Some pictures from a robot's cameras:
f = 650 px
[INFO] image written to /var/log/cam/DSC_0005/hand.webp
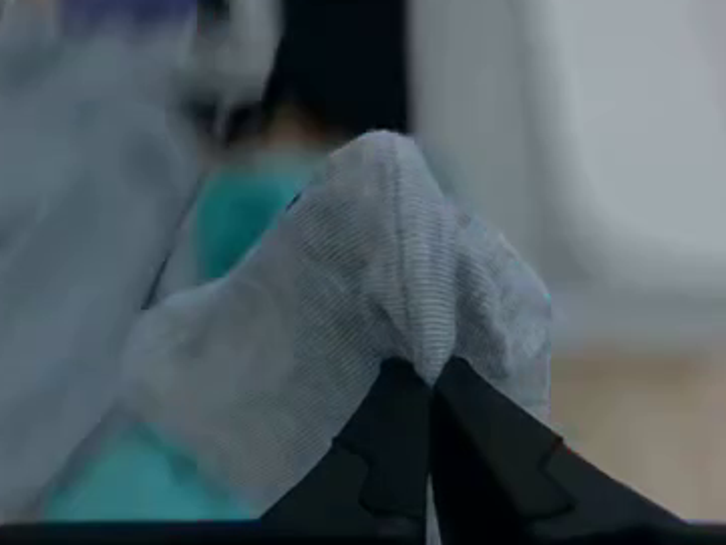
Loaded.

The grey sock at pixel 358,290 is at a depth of 0.11 metres.
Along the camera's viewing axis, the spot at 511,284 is 0.12 metres out.
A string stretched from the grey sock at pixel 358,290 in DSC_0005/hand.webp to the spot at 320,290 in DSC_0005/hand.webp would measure 0.01 metres.
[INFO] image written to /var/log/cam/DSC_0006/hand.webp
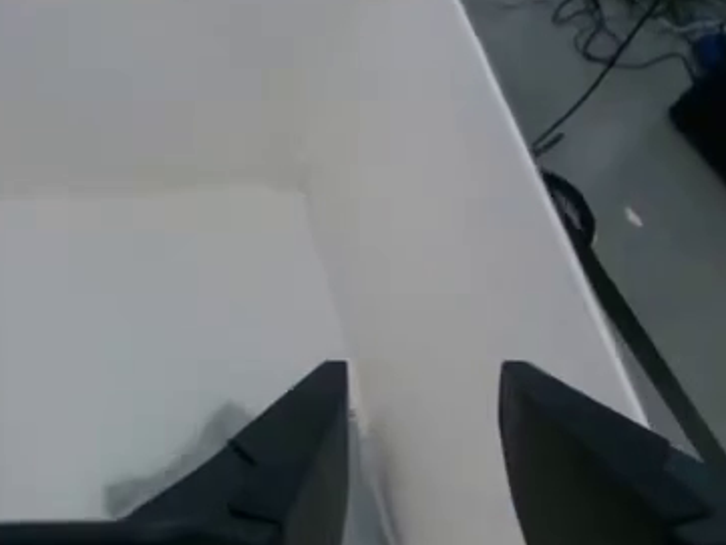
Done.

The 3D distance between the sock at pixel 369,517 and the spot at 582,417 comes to 0.35 metres.
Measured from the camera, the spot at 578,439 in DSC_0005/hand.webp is 0.43 metres away.
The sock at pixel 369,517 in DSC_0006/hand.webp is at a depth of 0.40 metres.
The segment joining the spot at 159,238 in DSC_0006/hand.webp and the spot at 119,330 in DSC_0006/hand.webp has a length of 0.07 metres.
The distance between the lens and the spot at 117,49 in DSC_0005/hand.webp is 0.40 metres.
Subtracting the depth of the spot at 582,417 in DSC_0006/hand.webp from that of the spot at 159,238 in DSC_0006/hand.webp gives 0.36 metres.
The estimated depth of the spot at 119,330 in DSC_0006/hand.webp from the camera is 0.41 metres.
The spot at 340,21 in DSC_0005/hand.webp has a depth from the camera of 0.46 metres.
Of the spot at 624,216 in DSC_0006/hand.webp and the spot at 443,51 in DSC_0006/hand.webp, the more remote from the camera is the spot at 624,216 in DSC_0006/hand.webp.
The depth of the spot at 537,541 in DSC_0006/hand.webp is 0.09 metres.
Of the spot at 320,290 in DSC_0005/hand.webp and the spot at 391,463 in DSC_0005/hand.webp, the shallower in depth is the spot at 391,463 in DSC_0005/hand.webp.
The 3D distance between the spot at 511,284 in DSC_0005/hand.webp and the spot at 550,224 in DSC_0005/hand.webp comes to 0.12 metres.
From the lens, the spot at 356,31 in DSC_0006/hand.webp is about 0.38 metres away.
